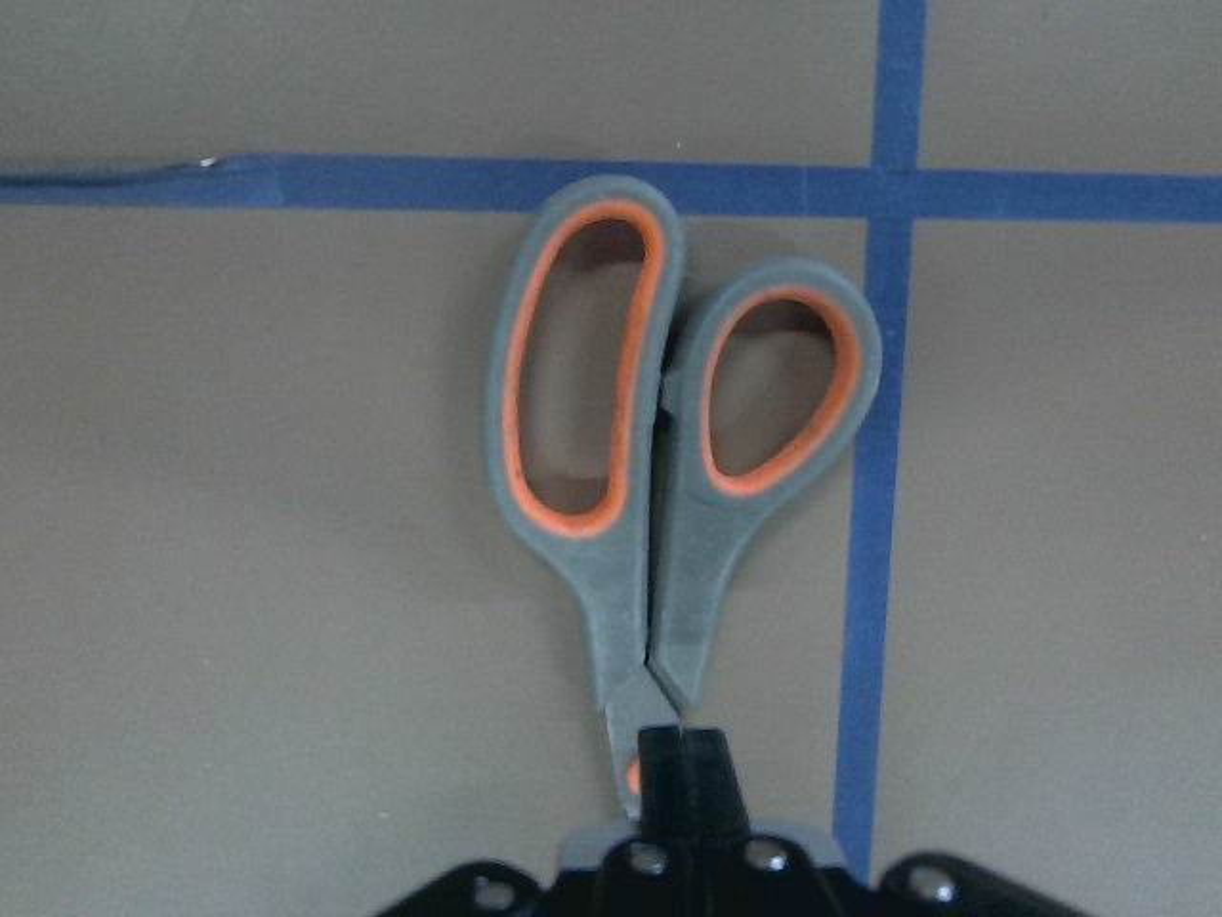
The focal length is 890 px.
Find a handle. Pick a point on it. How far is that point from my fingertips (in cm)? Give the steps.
Where the fingertips would meet: pixel (680, 781), depth ≈ 16.0 cm
Handle: pixel (596, 545), depth ≈ 17.6 cm
Ahead = object depth − fingertip depth = 17.6 − 16.0 = 1.6 cm
Right of the fingertips ≈ -1.6 cm
Down from the fingertips ≈ -4.1 cm
Distance = √(ahead² + right² + down²) = √(1.6² + (-1.6)² + (-4.1)²) = 4.7 cm
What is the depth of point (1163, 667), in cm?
21.0
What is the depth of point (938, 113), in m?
0.180
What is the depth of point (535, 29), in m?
0.167
